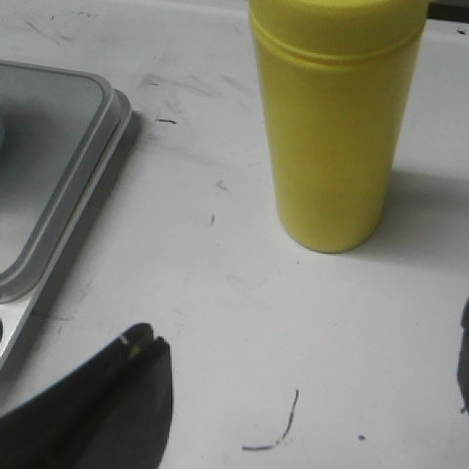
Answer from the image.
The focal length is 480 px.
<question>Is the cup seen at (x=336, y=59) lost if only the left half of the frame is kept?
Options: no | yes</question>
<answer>yes</answer>
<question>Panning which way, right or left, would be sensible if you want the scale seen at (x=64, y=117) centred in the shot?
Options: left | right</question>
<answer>left</answer>
